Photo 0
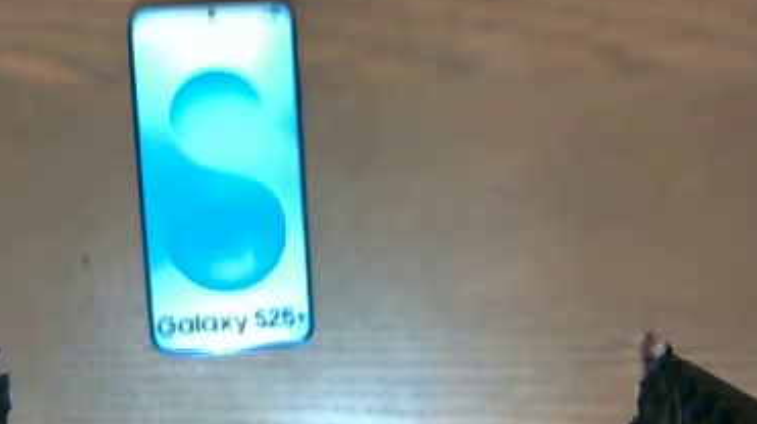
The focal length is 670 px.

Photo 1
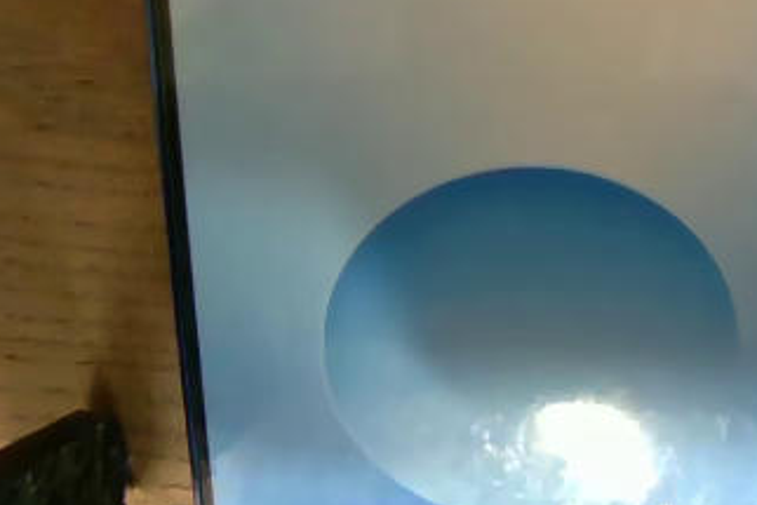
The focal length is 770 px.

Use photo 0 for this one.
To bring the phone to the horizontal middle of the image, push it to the right.
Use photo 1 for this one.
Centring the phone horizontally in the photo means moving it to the left.
